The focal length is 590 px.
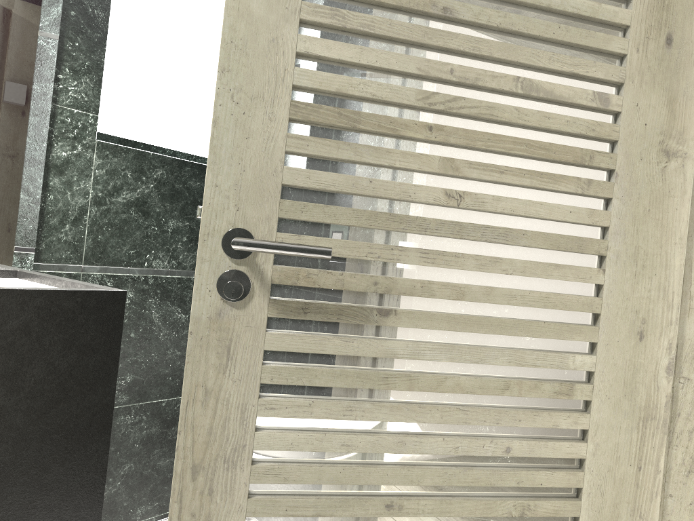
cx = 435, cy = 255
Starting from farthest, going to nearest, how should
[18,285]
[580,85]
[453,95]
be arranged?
[18,285]
[580,85]
[453,95]

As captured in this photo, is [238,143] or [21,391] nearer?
[238,143]

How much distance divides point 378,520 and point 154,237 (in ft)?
5.50

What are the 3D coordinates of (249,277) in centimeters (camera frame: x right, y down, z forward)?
(-36, 4, 115)

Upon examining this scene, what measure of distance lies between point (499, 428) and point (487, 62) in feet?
2.62

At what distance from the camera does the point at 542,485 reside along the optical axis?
1.31 metres

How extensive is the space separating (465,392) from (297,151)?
1.99ft

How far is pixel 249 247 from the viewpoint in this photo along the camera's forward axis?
1.07 metres

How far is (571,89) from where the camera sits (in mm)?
1312

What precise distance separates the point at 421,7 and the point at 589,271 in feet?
2.20

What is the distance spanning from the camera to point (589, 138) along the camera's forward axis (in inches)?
53.0

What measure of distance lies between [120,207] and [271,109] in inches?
56.7

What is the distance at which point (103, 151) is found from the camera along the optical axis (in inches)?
87.1

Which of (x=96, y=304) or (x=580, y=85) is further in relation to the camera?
(x=96, y=304)

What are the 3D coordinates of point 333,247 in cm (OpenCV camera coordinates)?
(-21, -2, 119)

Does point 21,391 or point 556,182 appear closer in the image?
point 556,182

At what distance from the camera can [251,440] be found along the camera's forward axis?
45.7 inches

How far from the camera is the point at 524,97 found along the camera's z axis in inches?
51.5

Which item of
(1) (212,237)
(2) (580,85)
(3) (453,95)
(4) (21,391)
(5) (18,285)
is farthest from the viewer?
(5) (18,285)

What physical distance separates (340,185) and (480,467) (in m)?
0.67

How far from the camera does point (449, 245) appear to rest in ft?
4.17

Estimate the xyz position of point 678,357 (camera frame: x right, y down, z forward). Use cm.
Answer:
(58, 24, 141)

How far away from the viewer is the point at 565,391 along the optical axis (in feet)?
4.33
